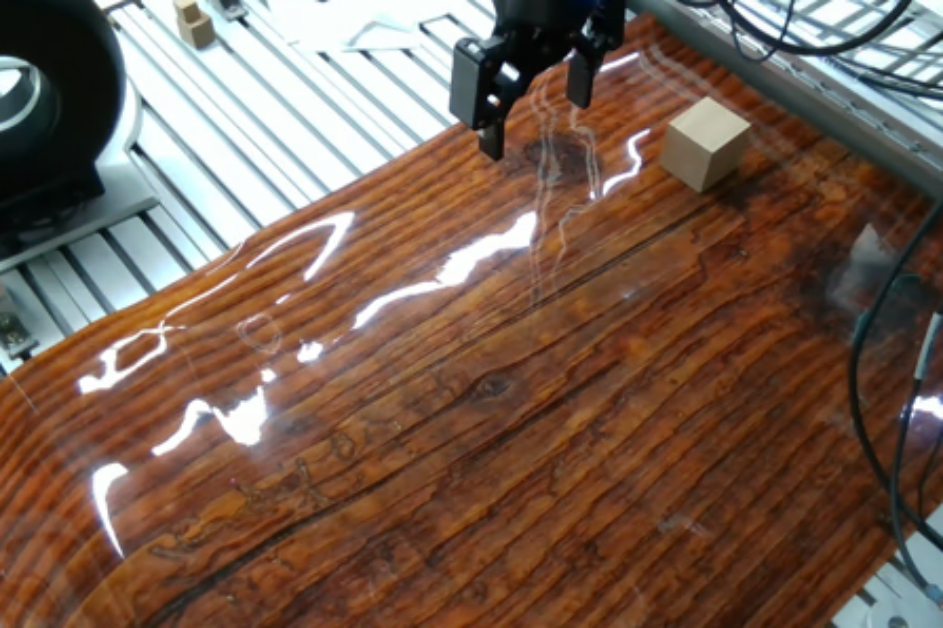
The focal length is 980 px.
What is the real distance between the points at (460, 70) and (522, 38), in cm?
4.6
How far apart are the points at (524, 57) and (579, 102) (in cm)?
10.6
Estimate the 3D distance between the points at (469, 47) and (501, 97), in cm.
5.0
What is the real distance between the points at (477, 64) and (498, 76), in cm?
4.3
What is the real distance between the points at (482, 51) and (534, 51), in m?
0.045
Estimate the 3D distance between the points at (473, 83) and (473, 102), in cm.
1.4
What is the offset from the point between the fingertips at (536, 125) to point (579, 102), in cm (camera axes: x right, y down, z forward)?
3.4, -2.1, 1.6
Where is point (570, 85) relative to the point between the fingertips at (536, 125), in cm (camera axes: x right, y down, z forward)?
2.7, -3.4, 1.3
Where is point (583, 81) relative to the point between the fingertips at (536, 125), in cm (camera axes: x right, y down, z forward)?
3.5, -3.3, -0.2
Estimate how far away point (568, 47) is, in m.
0.695
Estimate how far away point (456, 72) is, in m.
0.660
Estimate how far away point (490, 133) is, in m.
0.703
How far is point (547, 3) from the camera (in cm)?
62.2
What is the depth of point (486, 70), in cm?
64.7
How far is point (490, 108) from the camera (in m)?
0.684
